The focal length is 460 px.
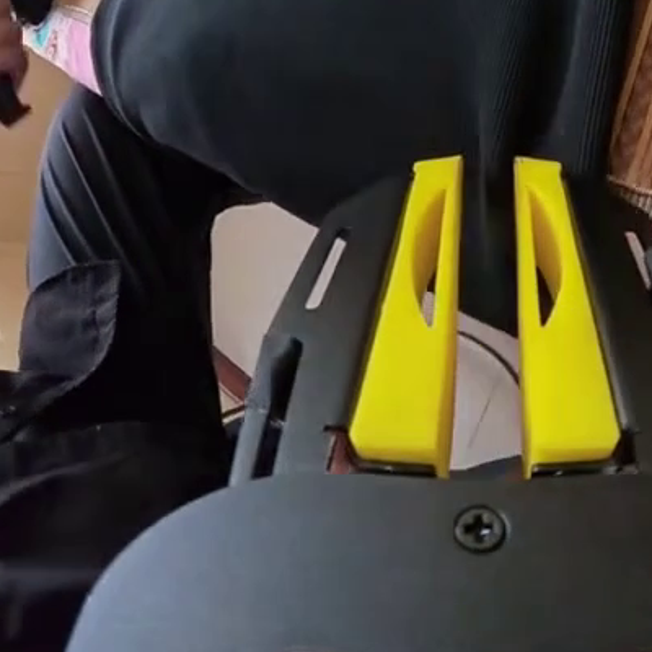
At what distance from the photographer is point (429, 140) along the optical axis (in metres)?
0.196

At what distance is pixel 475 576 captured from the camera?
0.049 meters

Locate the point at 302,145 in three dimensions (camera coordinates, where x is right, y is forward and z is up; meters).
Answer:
(-0.017, 0.252, 0.099)

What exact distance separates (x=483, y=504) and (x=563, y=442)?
0.057ft

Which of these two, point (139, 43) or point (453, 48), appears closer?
point (453, 48)

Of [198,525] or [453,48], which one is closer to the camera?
[198,525]

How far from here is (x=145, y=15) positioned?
0.318m

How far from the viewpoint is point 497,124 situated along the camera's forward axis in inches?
6.53

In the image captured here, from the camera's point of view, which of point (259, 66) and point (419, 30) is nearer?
point (419, 30)

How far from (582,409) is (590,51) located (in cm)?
14.9

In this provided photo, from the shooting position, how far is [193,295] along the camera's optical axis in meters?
0.556

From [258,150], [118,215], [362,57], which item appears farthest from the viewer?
[118,215]

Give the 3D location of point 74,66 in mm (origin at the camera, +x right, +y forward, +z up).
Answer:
(-338, 490, 281)

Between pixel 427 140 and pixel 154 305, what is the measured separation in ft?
1.337

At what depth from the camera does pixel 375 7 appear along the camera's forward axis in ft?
0.627

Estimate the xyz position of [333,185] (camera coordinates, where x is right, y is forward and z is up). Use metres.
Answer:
(0.002, 0.250, 0.077)

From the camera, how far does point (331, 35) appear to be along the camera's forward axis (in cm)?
21.1

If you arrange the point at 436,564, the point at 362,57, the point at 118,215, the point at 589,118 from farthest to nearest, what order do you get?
the point at 118,215 > the point at 362,57 > the point at 589,118 > the point at 436,564

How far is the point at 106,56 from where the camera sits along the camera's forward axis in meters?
0.379

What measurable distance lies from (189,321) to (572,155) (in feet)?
1.572

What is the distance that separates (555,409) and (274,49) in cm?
25.0

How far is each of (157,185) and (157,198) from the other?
0.014 metres

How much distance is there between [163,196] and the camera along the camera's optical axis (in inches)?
20.33
